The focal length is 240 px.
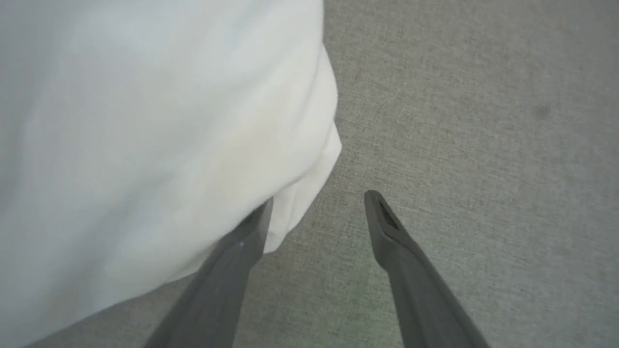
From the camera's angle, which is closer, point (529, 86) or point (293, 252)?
point (293, 252)

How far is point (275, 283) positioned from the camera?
100 mm

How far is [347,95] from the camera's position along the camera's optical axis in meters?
0.117

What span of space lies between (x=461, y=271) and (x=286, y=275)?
3.07 inches

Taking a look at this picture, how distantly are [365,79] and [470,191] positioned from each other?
74 millimetres

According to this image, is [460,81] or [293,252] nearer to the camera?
[293,252]

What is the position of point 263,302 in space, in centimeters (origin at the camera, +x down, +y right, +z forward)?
(5.5, -1.8, 9.9)

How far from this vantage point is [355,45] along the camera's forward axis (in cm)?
12.4

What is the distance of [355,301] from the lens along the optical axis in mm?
100

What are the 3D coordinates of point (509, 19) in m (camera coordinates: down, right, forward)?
(-0.094, 0.124, 0.139)

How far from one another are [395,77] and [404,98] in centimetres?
1.2

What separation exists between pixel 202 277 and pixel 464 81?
5.86 inches

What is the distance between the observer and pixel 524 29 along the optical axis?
5.46 inches

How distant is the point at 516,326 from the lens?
10.2 cm

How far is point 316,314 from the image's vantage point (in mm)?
99

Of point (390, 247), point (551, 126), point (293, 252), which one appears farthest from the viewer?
point (551, 126)

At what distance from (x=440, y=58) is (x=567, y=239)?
0.111 meters

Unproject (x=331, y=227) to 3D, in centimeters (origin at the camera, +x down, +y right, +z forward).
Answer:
(2.4, 1.0, 10.5)

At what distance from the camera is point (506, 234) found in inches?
4.31

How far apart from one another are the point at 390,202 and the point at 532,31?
14.6 centimetres

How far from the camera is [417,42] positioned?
128mm

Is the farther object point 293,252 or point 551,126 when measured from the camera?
point 551,126

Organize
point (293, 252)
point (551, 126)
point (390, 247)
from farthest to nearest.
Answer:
1. point (551, 126)
2. point (293, 252)
3. point (390, 247)
